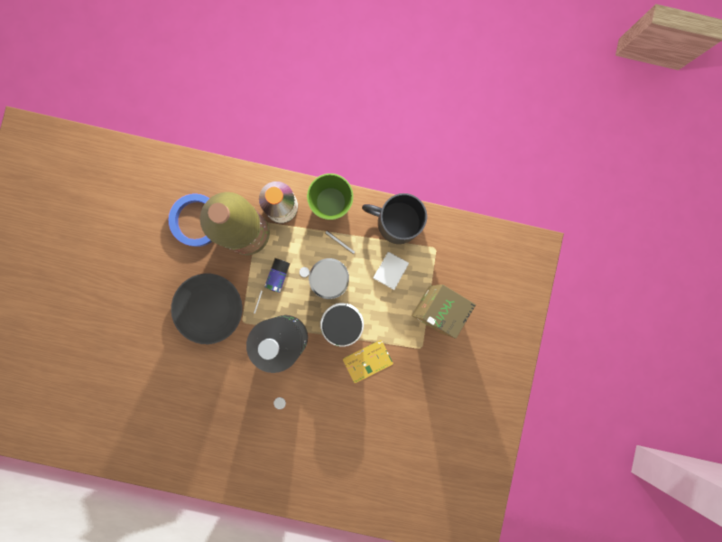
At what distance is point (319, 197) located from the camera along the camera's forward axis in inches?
52.01

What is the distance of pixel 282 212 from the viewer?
1207 millimetres

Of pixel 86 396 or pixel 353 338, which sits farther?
pixel 86 396

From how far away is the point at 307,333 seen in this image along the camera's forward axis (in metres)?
1.294

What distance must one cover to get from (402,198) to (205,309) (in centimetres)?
44.2

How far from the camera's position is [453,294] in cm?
113.6

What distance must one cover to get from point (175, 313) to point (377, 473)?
50.2cm

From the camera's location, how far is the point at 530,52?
2.252 metres

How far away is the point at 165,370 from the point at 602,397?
1508 millimetres

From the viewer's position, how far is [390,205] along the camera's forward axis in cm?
132.3

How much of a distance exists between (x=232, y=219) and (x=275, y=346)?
0.209m

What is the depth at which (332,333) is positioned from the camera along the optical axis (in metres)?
1.205

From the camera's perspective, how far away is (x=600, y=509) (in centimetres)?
219.5

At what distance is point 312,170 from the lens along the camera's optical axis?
2.215 metres

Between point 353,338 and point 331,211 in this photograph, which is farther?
point 331,211

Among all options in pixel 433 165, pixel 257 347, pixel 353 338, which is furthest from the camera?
pixel 433 165

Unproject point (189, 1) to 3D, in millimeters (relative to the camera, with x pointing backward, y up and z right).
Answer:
(-2227, 900, -575)

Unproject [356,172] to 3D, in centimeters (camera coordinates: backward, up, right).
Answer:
(-221.9, 32.9, -1.7)

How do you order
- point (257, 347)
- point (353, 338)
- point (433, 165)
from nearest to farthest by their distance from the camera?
1. point (257, 347)
2. point (353, 338)
3. point (433, 165)

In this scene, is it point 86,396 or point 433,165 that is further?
point 433,165

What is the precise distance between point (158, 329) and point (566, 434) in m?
1.464

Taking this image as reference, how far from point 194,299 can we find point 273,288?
16.2 centimetres

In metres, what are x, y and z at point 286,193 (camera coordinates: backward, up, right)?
(-1.197, 0.139, -0.134)
